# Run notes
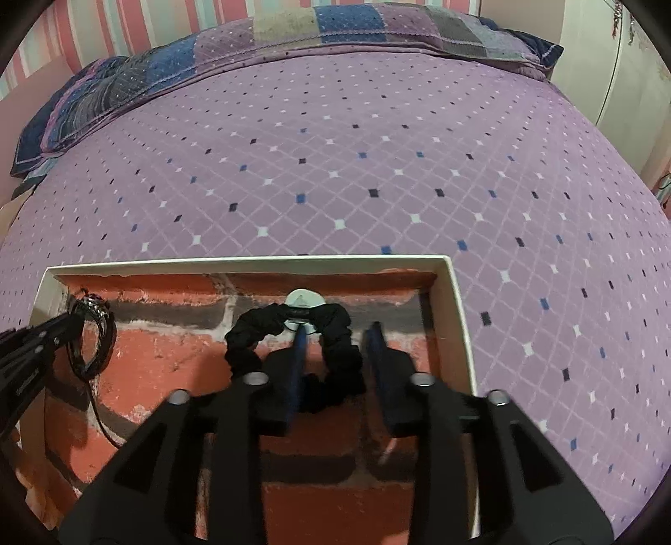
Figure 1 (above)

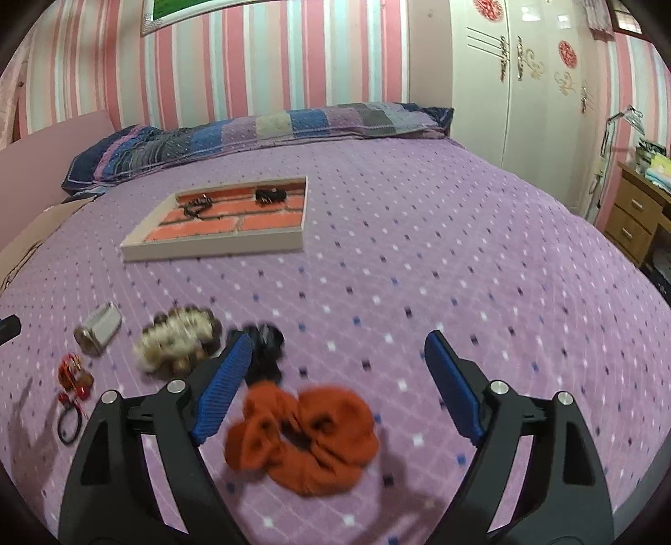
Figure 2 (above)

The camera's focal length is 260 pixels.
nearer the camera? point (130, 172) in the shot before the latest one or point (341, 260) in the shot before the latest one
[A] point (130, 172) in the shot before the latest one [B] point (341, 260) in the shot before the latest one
B
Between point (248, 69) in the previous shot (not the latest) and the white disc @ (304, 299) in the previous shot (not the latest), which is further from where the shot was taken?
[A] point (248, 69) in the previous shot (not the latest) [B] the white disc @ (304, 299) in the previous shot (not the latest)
A
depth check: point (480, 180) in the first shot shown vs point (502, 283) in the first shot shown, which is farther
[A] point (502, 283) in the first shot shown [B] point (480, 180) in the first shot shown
B
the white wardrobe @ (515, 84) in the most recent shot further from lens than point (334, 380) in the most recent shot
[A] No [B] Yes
B
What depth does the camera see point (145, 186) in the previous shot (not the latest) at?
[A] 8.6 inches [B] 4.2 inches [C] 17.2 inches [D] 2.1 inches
A
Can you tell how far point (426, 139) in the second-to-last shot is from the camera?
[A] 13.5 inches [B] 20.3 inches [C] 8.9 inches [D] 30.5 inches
C
